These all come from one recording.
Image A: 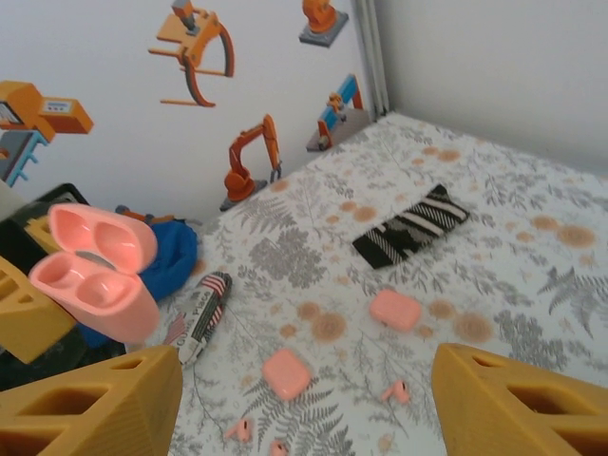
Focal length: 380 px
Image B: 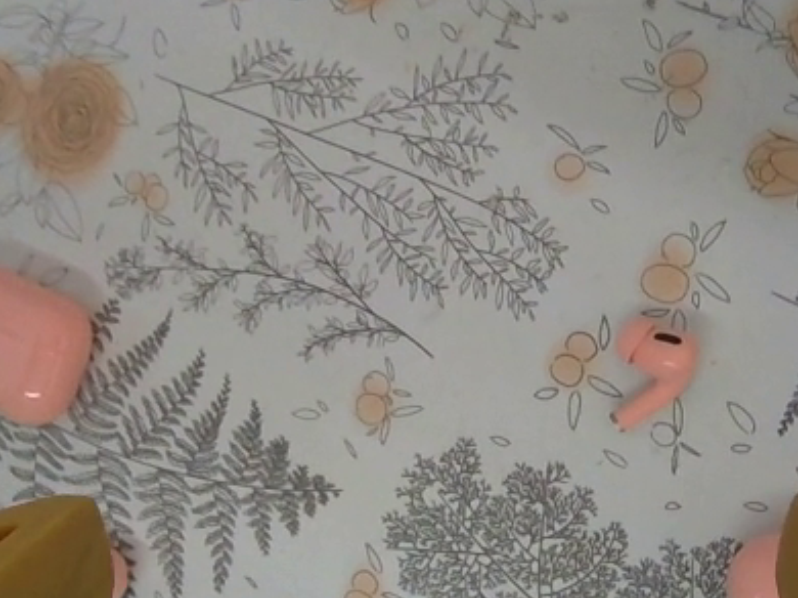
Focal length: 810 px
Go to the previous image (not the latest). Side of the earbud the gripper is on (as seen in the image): left
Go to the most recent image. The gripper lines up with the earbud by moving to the right.
